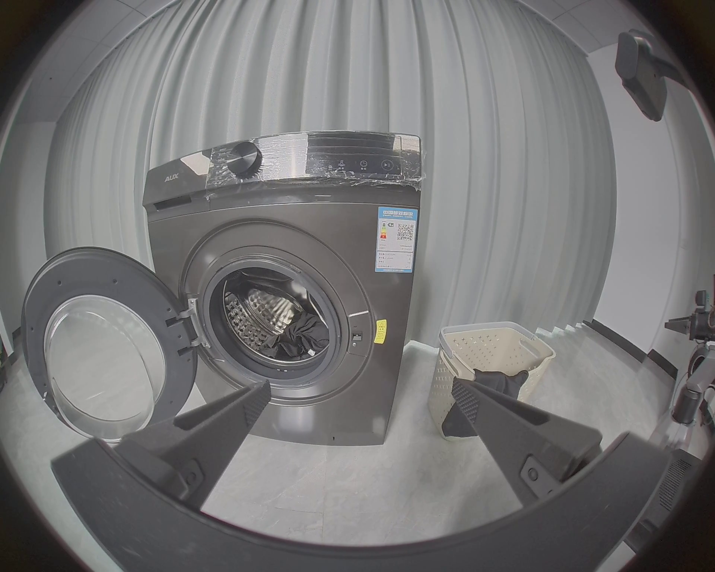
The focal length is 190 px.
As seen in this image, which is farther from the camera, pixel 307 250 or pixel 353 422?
pixel 353 422

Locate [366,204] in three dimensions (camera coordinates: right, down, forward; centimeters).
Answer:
(1.5, -13.1, 29.7)

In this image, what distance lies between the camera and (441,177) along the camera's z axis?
81.1cm

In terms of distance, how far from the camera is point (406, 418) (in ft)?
2.124

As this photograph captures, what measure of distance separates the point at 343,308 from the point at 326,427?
39.7 cm

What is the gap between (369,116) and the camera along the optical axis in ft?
2.153

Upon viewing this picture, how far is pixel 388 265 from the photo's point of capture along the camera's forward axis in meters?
0.333

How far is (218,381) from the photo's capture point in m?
0.433

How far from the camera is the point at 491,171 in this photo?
2.448 ft

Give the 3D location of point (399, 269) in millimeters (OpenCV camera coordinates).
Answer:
(74, -28, 335)

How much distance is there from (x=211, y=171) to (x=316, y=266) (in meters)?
0.267

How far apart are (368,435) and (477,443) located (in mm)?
417

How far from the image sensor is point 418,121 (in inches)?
26.22

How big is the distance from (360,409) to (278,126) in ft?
3.562

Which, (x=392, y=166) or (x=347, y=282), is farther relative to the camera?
(x=347, y=282)

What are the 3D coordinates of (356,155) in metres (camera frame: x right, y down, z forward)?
(-0.001, -0.206, 0.269)

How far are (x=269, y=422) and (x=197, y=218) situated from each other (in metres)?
0.585

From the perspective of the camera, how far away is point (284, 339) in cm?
53.3

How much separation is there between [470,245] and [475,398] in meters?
1.025

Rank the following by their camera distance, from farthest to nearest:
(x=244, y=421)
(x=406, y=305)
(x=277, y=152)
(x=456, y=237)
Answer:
1. (x=456, y=237)
2. (x=406, y=305)
3. (x=277, y=152)
4. (x=244, y=421)

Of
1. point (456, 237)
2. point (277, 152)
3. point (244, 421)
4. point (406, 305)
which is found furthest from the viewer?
point (456, 237)

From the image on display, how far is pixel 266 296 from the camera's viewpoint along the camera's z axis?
688mm

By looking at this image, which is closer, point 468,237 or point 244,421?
point 244,421
